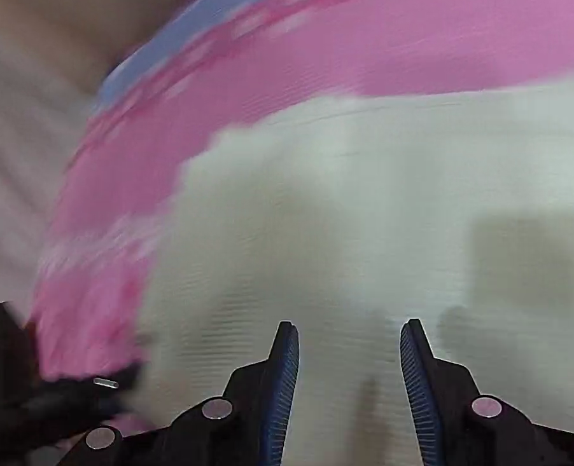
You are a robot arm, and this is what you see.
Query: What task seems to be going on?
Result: The gripper seems to be handling a piece of cloth, perhaps to fold or pick it up.
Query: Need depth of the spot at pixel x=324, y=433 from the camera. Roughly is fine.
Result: Roughly 21cm from the viewpoint.
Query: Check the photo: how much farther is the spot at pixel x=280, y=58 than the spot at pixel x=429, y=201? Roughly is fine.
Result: That's about 15cm.
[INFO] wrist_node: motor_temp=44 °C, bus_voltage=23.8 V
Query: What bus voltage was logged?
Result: 23.8 V
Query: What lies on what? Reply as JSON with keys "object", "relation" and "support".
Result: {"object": "pale cloth", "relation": "on", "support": "pink and white patterned fabric"}
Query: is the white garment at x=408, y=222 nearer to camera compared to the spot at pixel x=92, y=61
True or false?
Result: true
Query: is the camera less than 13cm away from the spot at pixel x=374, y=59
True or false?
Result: false
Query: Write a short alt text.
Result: Black gripper fingers over a pale cloth spread on pink and white patterned fabric, slightly blurred.
